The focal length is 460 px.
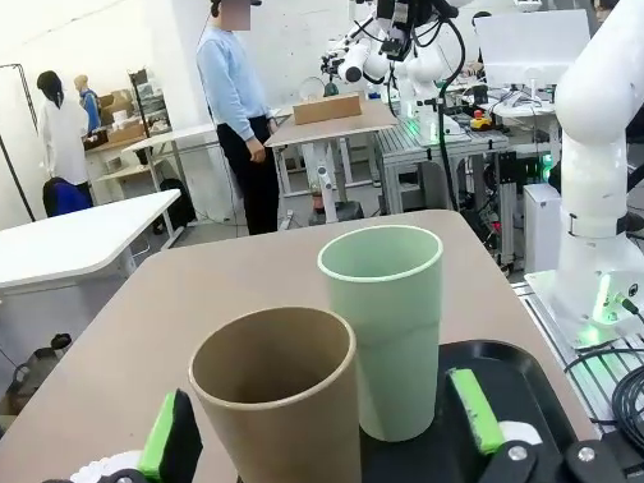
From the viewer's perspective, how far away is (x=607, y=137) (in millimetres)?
528

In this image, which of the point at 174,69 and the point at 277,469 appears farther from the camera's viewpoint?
the point at 174,69

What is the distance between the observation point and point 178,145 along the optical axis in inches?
143.32

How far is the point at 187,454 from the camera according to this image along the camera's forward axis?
120mm

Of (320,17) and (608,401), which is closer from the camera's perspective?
(608,401)

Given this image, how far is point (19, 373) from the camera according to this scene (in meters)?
1.345

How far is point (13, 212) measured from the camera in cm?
424.1

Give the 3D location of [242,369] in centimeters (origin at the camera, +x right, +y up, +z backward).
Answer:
(-4.6, -7.5, -26.0)

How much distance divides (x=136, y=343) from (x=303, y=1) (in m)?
4.968

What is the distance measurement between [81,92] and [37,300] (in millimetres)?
2523

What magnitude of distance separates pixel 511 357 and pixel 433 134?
1803 millimetres

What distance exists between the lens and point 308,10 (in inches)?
185.60

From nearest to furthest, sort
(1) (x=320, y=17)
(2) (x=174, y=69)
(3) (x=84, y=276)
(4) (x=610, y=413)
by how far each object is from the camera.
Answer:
(4) (x=610, y=413) < (3) (x=84, y=276) < (2) (x=174, y=69) < (1) (x=320, y=17)

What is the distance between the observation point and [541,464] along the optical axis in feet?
0.297

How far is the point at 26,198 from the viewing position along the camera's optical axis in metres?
4.472

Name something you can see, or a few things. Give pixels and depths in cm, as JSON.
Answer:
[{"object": "tan cup", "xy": [281, 433], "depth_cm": 19.7}, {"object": "mint cup", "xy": [386, 327], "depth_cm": 30.1}]

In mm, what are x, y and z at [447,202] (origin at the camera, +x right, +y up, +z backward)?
(677, 210, -2428)

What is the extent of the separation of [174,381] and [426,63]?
6.042ft
